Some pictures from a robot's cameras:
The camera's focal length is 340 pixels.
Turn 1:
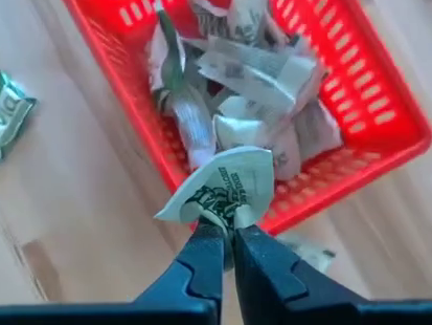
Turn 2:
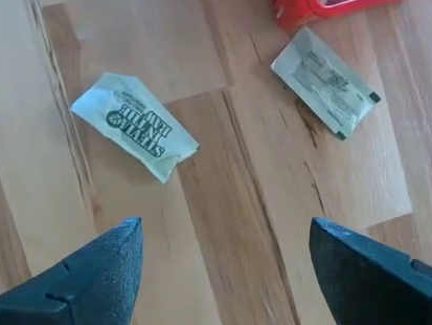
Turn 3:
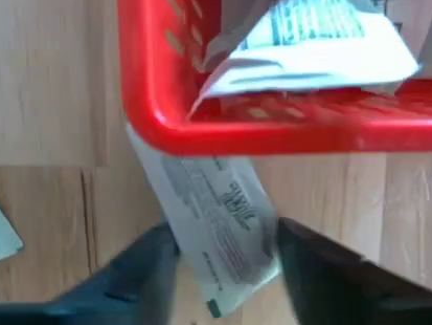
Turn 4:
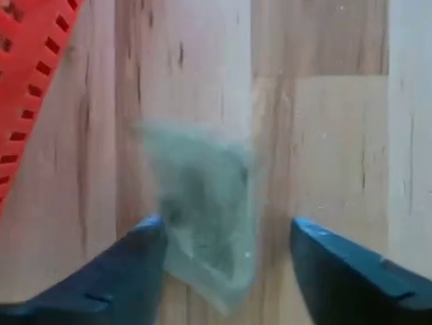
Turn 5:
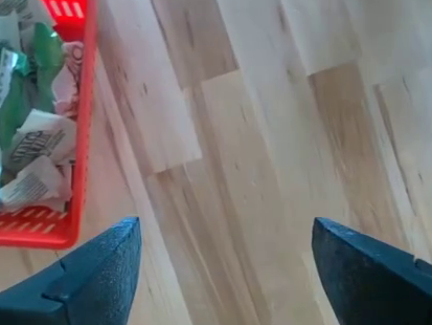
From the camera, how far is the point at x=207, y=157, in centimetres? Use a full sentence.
The range from the camera to the point at x=207, y=157 is 23.8 cm.

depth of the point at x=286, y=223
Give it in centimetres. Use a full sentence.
In this image, the depth of the point at x=286, y=223 is roughly 24.3 cm.

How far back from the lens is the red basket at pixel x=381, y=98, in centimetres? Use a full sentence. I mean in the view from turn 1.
Looking through the camera, the red basket at pixel x=381, y=98 is about 16.7 cm away.

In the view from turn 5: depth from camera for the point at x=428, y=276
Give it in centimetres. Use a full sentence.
The distance between the lens and the point at x=428, y=276 is 7.0 cm.

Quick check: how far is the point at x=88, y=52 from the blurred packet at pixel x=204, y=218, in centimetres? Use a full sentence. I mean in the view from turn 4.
The distance of the point at x=88, y=52 from the blurred packet at pixel x=204, y=218 is about 6.6 cm.

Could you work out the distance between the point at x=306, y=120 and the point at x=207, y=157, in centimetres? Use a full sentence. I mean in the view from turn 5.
The Euclidean distance from the point at x=306, y=120 to the point at x=207, y=157 measures 7.6 cm.

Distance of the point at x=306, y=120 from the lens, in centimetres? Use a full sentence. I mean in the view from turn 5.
The estimated depth of the point at x=306, y=120 from the camera is 24.7 cm.

